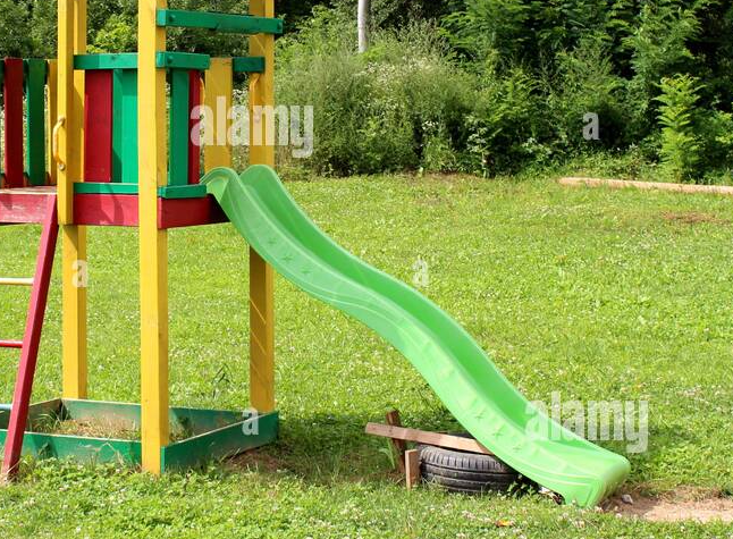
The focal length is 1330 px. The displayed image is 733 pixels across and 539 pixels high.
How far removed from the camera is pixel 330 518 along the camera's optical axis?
6538mm

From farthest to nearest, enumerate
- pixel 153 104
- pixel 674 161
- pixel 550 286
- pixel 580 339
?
1. pixel 674 161
2. pixel 550 286
3. pixel 580 339
4. pixel 153 104

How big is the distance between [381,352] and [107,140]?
4080 mm

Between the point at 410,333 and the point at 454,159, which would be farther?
the point at 454,159

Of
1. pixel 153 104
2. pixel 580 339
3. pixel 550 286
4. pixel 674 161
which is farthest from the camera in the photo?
pixel 674 161

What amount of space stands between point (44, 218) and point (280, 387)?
9.01 ft

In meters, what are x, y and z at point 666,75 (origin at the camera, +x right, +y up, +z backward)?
(5.07, 3.30, -22.87)

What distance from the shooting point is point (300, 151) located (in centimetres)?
2187

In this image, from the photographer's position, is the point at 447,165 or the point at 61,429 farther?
the point at 447,165

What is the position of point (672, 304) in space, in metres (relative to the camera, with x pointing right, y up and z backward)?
(2.82, -0.31, -12.64)

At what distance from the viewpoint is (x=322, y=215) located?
17991mm

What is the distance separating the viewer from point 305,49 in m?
24.4

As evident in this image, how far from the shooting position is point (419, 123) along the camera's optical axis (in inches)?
883

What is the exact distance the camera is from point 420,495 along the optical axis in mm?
7086

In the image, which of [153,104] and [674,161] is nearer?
[153,104]

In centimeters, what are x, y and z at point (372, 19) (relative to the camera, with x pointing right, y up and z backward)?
(15, 584, -3092)

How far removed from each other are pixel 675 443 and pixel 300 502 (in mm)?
2620

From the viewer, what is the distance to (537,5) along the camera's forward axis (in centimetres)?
2440

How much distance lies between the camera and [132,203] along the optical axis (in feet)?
24.3

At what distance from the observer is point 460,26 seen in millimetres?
25339

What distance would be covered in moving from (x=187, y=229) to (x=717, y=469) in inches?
475

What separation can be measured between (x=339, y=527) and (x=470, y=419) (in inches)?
45.3

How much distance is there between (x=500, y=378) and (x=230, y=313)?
5058mm
